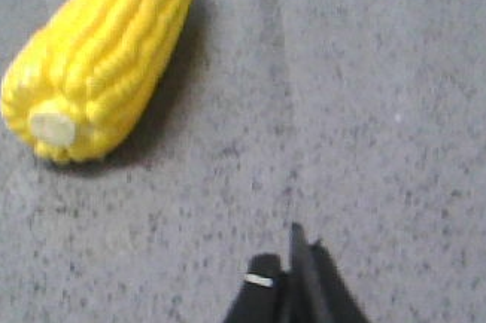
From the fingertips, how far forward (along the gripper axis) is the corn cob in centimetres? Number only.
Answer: 14.7
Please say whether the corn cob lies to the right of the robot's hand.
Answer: No
